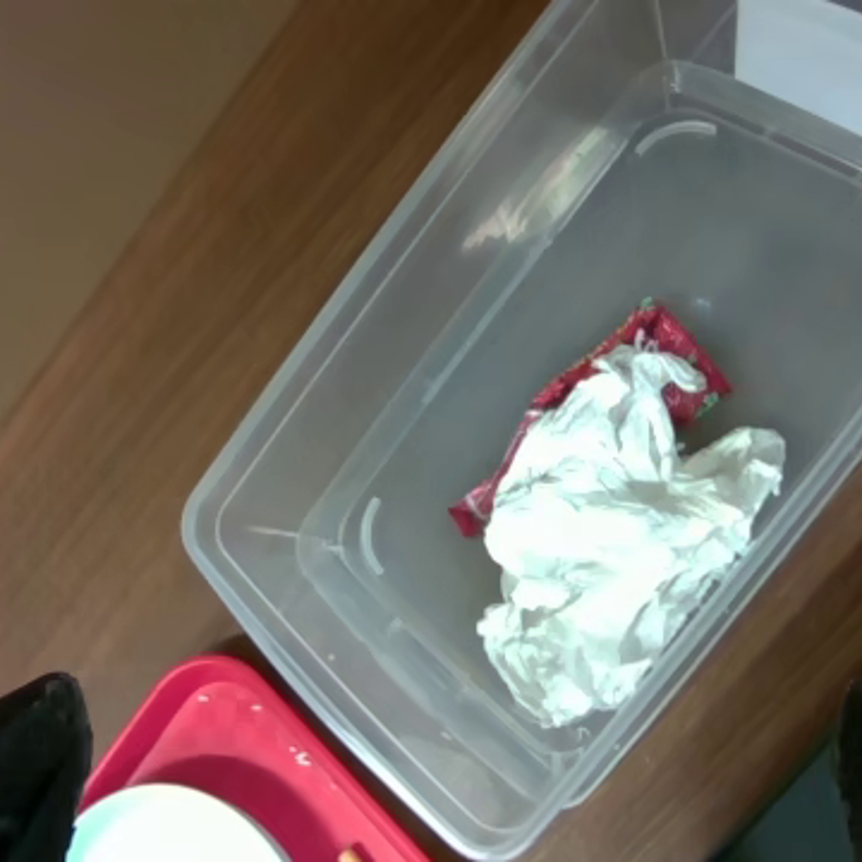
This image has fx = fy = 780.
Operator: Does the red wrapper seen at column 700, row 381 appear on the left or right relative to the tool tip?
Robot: Right
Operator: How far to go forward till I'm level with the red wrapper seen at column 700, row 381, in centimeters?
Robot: 24.4 cm
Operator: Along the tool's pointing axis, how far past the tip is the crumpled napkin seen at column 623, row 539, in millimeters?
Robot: 192 mm
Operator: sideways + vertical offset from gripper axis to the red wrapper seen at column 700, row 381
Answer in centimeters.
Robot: 10.3 cm right, 5.0 cm down
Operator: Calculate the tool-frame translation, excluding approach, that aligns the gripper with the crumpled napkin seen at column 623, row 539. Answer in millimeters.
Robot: 64 mm right, 98 mm down
